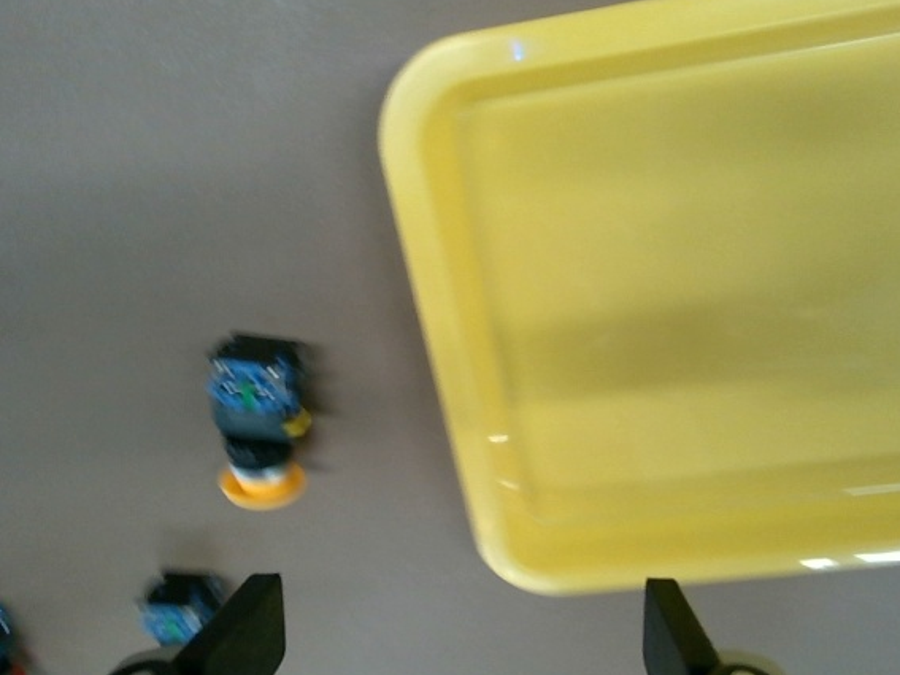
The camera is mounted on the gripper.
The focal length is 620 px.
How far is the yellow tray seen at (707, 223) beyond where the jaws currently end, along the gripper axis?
0.108 m
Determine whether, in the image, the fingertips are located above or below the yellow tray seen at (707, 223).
Below
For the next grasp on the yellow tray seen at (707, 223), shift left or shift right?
Right
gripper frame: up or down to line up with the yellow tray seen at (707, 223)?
Up
